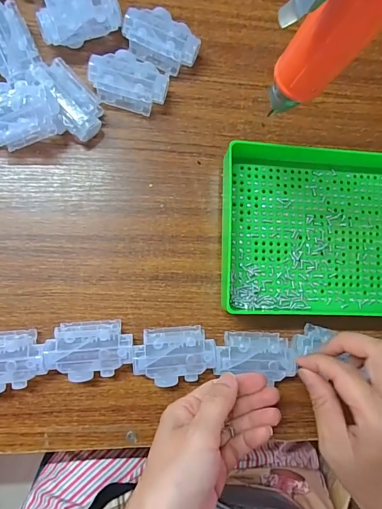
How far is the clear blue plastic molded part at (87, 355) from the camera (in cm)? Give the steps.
Edge pixels: (43, 351), (132, 351)
True span ≈ 7.4 cm
Apparent span = 132 − 43 = 89 px
Focal length ≈ 370 px
Depth = focal length × true span / apparent span = 370 × 7.4 / 89 = 30.8 cm
